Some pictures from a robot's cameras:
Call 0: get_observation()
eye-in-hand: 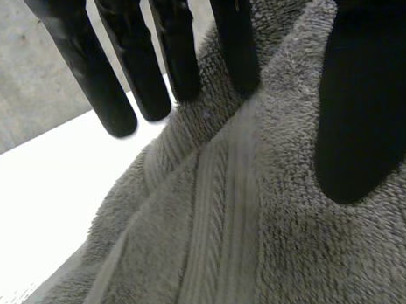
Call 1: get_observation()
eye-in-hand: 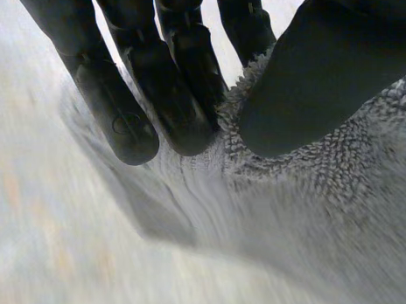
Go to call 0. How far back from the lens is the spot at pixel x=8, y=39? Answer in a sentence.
I'd say 56.5 centimetres.
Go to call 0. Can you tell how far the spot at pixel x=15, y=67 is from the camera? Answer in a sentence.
I'd say 57.6 centimetres.
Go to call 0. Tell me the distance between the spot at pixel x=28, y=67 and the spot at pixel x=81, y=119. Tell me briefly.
Approximately 11.4 centimetres.
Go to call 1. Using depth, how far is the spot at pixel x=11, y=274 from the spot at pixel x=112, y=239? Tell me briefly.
Just about 15.7 centimetres.
